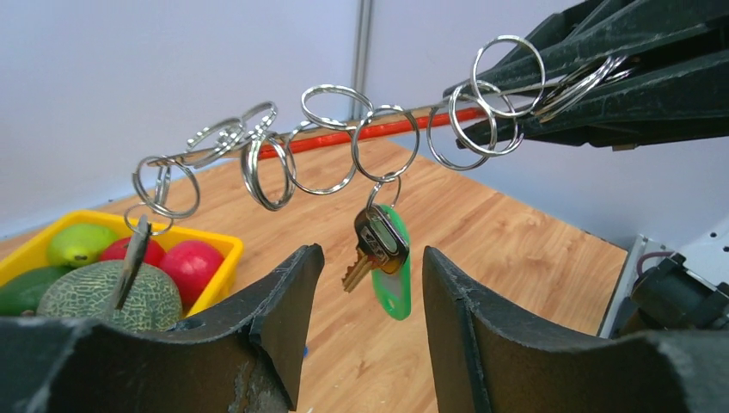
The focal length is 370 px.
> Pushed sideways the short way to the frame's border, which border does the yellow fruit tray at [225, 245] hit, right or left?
Left.
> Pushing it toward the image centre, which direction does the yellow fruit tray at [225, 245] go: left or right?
Right.
